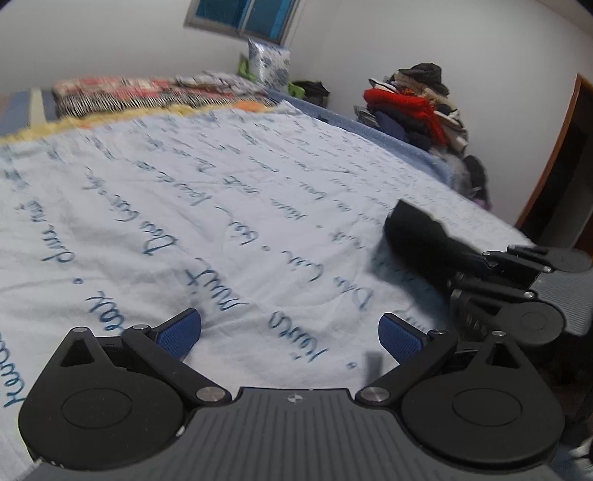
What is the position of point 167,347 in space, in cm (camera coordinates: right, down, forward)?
(-5.4, 4.4, 10.3)

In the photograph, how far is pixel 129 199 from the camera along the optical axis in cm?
21.9

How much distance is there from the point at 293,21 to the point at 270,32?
1.022 ft

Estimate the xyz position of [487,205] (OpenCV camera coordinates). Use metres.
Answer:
(1.701, -0.326, 2.105)

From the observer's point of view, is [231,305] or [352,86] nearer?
[231,305]

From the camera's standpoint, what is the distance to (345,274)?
0.755 ft

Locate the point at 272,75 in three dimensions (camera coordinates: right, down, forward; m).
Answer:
(-0.209, -1.439, 2.155)

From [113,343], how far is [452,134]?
8.322ft

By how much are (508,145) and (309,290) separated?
2830 millimetres

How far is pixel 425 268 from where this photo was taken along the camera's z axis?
25.0 cm

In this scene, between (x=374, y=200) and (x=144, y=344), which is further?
(x=374, y=200)

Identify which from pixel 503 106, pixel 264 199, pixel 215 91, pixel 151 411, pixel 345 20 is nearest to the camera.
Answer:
pixel 151 411

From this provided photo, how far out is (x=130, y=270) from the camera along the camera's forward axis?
0.511ft

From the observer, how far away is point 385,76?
2.400 metres

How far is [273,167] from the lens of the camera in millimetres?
386

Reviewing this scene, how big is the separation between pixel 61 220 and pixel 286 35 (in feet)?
9.839

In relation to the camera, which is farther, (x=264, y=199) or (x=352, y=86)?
(x=352, y=86)

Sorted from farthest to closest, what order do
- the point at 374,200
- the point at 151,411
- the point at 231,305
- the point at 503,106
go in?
the point at 503,106
the point at 374,200
the point at 231,305
the point at 151,411

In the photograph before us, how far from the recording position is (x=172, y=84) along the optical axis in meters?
0.950

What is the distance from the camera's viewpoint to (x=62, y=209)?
0.174 metres

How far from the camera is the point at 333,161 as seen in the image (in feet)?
1.656

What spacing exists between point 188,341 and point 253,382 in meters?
0.037

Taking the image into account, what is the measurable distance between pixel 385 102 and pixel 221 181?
2.156 metres
